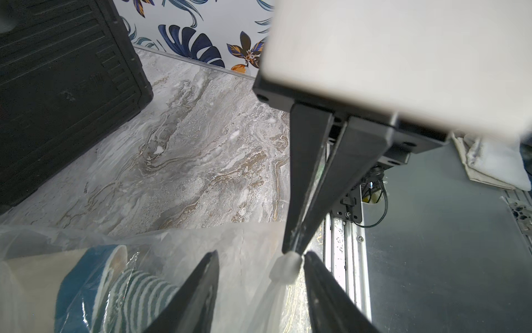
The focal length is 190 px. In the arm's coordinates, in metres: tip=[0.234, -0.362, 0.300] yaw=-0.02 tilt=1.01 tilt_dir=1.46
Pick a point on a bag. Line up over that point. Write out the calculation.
Bag: at (285, 267)
Spot straight below the gripper: (242, 273)
Gap right in the image ≈ 0.012 m
Gap up in the image ≈ -0.002 m
Image right, in the arm's axes = (cos(yaw), sin(yaw)) = (cos(-0.02), sin(-0.02)) = (1.000, -0.020)
Image up, in the arm's axes = (-sin(yaw), cos(yaw)) = (0.020, 1.000)
Move = gap right · image right + gap up · image up = 0.012 · (1.000, -0.020) + (-0.002) · (0.020, 1.000) = (0.012, -0.002) m
Goal = tip + move = (0.234, -0.362) + (0.012, -0.002) = (0.246, -0.364) m
Distance to move = √(0.012² + (-0.002)²) = 0.012 m
Lined up before the move (within 0.02 m)? 0.012 < 0.02, so yes
